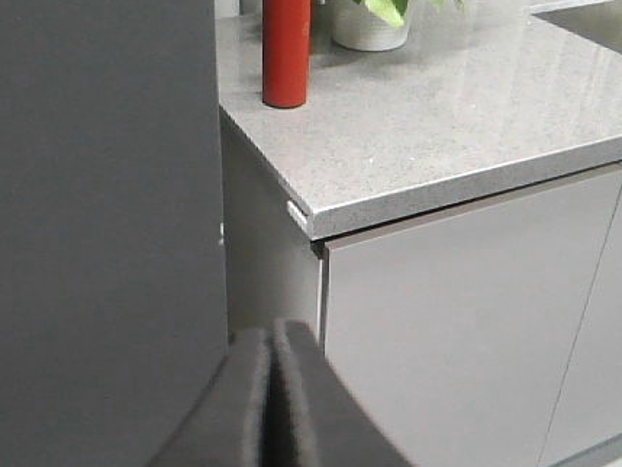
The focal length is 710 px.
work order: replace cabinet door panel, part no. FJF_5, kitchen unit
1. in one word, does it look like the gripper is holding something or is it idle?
idle
2. what depth is pixel [522, 5] at
In mm, please.
That's 1360 mm.
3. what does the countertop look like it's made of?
it looks like speckled stone, maybe quartz or granite.
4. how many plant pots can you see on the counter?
there's one plant pot.
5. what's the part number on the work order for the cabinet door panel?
the part number is FJF_5.
6. Estimate how far from the lens pixel [563, 308] is. In mm, please.
1118 mm.
7. Between the red flask seen at [289, 21] and pixel [482, 319], which is nearer the lens?
The nearer one is the red flask seen at [289, 21].
8. In this photo, does pixel [592, 261] lie less than 500 mm from the point the shot was taken from? Write 1 for yes and 0 for no.
0
